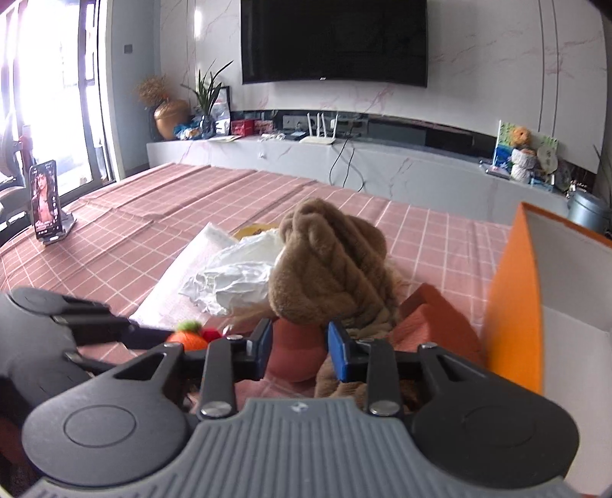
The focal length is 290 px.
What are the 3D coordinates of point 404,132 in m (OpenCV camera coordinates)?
(0.588, -0.730, 1.472)

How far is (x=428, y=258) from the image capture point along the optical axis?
1.153ft

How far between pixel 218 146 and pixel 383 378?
199.2 centimetres

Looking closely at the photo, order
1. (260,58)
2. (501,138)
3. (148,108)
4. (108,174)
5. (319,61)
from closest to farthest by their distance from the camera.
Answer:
1. (501,138)
2. (319,61)
3. (260,58)
4. (148,108)
5. (108,174)

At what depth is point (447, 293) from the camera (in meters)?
0.289

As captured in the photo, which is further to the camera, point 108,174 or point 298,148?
point 108,174

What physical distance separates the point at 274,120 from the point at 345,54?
70.3 cm

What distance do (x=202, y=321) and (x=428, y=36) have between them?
66.69 inches

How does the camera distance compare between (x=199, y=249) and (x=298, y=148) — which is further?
(x=298, y=148)

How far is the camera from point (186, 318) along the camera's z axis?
0.776 ft

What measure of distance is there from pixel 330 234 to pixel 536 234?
237mm

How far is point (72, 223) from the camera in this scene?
0.471 m

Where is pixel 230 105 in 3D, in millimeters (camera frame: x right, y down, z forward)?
(-540, -1147, 1892)

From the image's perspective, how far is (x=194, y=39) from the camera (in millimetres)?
1645

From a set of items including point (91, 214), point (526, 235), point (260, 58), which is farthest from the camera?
point (260, 58)

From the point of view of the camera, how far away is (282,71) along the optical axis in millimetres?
1481

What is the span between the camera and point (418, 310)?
6.59 inches

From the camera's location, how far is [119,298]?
0.289m

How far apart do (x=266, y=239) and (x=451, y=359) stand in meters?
0.189

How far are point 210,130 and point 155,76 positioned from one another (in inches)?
34.43

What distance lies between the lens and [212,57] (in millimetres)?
1684

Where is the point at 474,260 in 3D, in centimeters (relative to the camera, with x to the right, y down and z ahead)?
(23.5, 0.2, 34.3)

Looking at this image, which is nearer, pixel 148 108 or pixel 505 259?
pixel 505 259
